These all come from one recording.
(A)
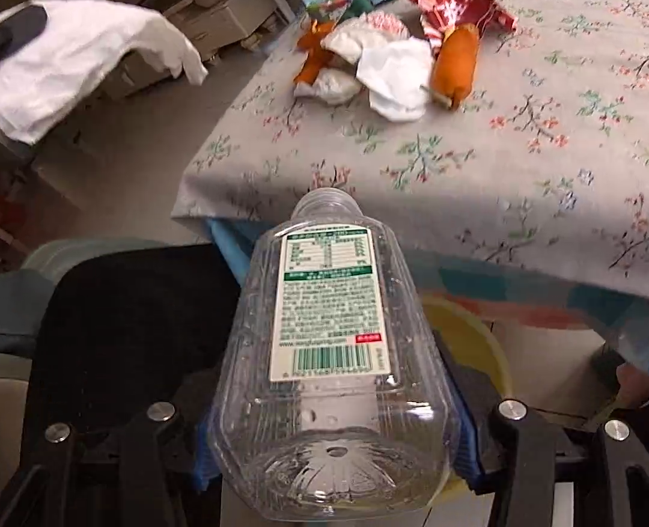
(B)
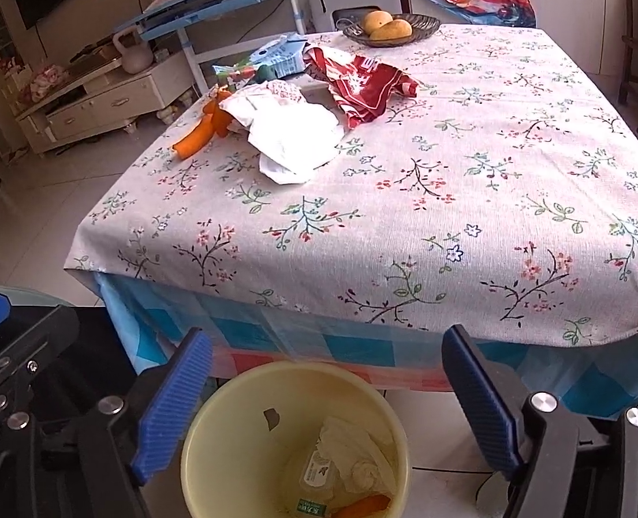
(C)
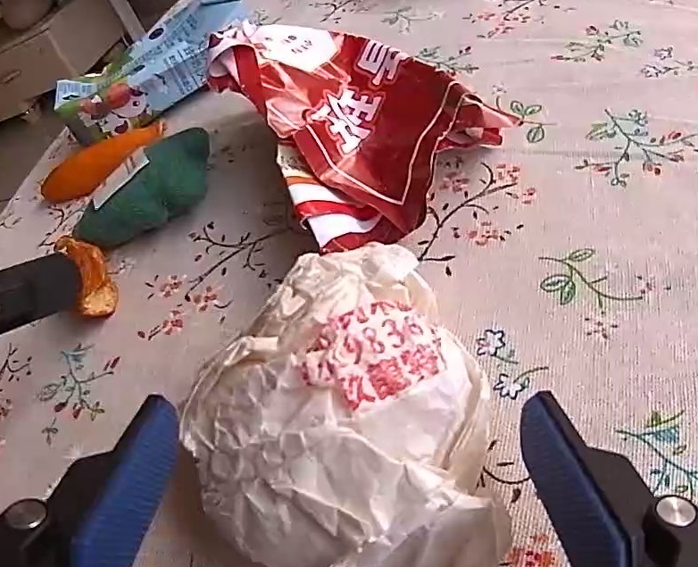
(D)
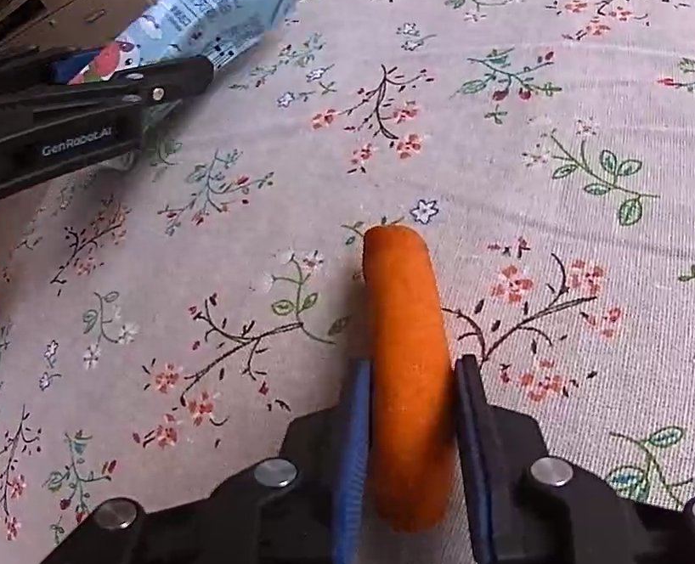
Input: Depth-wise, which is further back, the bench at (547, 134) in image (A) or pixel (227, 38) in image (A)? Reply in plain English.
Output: pixel (227, 38) in image (A)
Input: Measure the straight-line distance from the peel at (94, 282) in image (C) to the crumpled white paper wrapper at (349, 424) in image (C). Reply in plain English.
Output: About 13.6cm, straight-line.
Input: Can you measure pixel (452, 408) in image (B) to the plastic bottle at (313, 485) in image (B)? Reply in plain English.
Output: roughly 24.6cm
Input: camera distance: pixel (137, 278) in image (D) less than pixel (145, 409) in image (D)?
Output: No
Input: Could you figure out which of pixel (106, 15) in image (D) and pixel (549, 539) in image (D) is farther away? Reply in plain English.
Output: Pixel (106, 15) in image (D) sits farther back.
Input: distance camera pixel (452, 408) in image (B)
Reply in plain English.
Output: The camera is 50.1cm from pixel (452, 408) in image (B).
